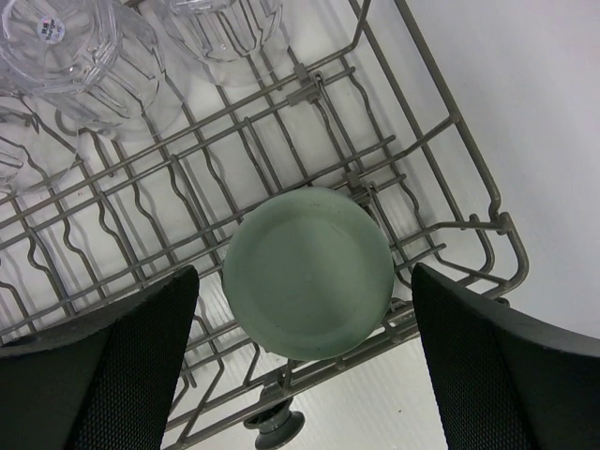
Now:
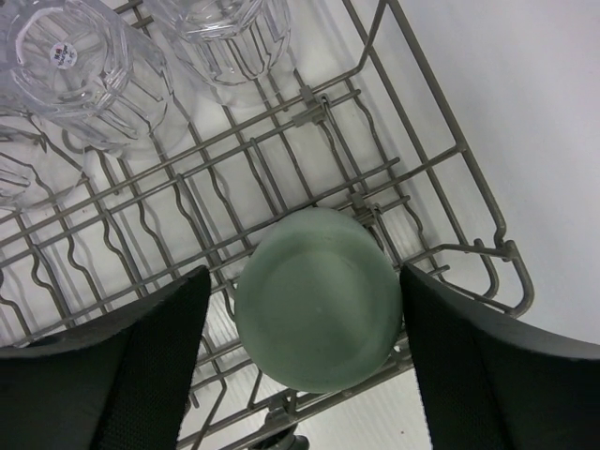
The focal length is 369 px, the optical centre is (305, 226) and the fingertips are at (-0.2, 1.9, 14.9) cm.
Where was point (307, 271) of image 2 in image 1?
[295, 238]
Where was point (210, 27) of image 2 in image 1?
[199, 0]
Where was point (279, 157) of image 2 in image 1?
[274, 137]
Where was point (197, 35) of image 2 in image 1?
[186, 7]
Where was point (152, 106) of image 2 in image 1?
[144, 84]
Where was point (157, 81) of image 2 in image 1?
[149, 58]
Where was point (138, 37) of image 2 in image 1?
[129, 15]
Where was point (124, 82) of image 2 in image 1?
[113, 57]
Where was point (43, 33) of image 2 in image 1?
[30, 8]
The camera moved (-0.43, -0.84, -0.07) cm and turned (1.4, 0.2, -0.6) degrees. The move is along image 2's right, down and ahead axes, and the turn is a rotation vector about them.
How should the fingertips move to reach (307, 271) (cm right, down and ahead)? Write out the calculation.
In image 1: (295, 238)
Lens distortion: small
Without the rotation = (295, 238) rotated by (-1.4, -0.2, 0.6) degrees = (294, 247)
Parallax in y = 247 - 271 = -24 px
Pixels from centre = 247 - 226 = 21 px
Depth = (focal length * move down - pixels from centre * move ahead) / parallax = (369 * (-0.84) - 21 * (-0.07)) / (-24) = (-309.96 - (-1.47)) / (-24) = -308.49 / (-24) = 12.9 cm
Right of the camera = (x - centre x) * depth / focal length = (307 - 305) * 12.9 / 369 = 0.1 cm
Down from the camera = (y - centre y) * depth / focal length = (271 - 226) * 12.9 / 369 = 1.6 cm
From the fingertips = (right, down, depth) - fingertips = (0.1, 1.6, 12.9) - (-0.2, 1.9, 14.9) = (0.3, -0.3, -2.0) cm
Between the fingers? maybe
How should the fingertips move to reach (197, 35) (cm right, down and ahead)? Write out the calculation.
In image 1: (186, 7)
Lens distortion: small
Without the rotation = (186, 7) rotated by (-1.4, -0.2, 0.6) degrees = (188, 18)
Parallax in y = 18 - 35 = -17 px
Pixels from centre = 18 - 226 = -208 px
Depth = (focal length * move down - pixels from centre * move ahead) / parallax = (369 * (-0.84) - (-208) * (-0.07)) / (-17) = (-309.96 - 14.56) / (-17) = -324.52 / (-17) = 19.1 cm
Right of the camera ≈ -5.7 cm
Down from the camera ≈ -10.0 cm
From the fingertips = (right, down, depth) - fingertips = (-5.7, -10.0, 19.1) - (-0.2, 1.9, 14.9) = (-5.5, -11.9, 4.2) cm
Between the fingers? no
